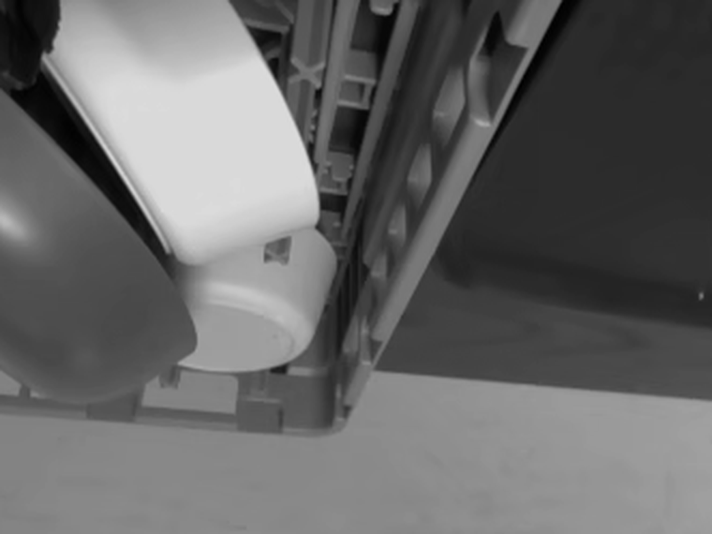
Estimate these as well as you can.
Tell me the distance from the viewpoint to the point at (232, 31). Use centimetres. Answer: about 19.2 cm
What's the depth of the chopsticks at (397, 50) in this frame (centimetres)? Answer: about 28.6 cm
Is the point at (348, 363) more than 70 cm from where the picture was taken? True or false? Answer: false
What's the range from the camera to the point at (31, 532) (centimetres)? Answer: about 52.6 cm
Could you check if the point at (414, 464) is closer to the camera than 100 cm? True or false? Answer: true
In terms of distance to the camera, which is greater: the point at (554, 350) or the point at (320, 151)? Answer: the point at (554, 350)
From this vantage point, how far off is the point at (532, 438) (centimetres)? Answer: about 62.4 cm
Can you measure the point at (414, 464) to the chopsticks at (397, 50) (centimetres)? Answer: about 40.5 cm
